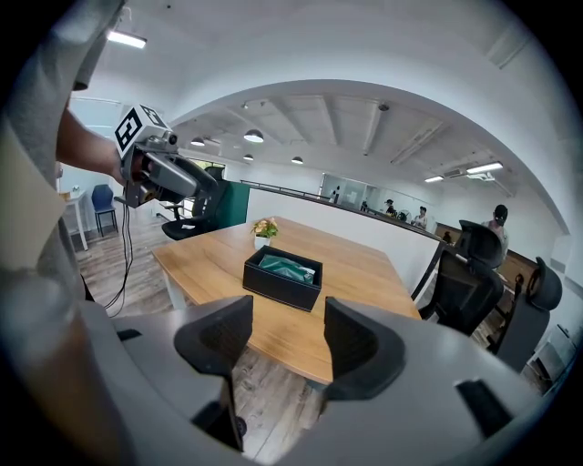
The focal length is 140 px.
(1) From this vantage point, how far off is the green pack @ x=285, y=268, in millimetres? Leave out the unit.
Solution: 376
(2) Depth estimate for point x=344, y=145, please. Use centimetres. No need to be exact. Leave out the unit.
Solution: 533
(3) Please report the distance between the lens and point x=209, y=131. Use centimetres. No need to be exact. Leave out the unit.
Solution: 459
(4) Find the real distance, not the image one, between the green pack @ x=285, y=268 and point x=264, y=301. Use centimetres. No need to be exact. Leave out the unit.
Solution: 11
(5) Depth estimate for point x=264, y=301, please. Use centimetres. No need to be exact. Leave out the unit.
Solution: 35
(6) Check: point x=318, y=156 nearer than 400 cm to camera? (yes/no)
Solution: no
